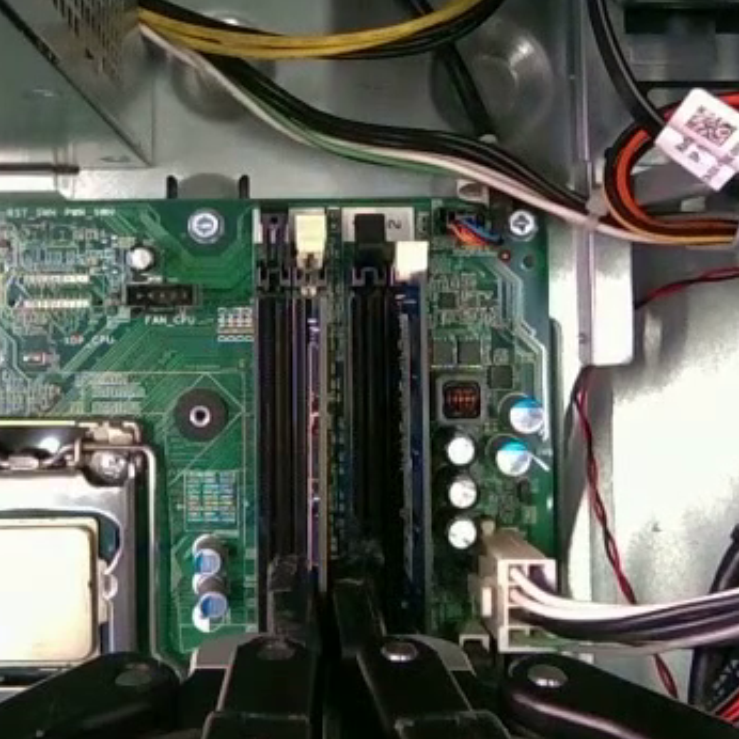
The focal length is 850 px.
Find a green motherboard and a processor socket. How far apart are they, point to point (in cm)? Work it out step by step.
Green motherboard: at (82, 317), depth ≈ 19.4 cm
Processor socket: at (30, 582), depth ≈ 18.5 cm
Gap across the image ≈ 5.9 cm
Depth gap = 19.4 - 18.5 = 0.9 cm
Distance = √(gap across the image² + depth gap²) = √(5.9² + 0.9²) = 6.0 cm
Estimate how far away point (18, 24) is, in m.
0.099
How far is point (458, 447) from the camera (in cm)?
18.1
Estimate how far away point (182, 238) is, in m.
0.195
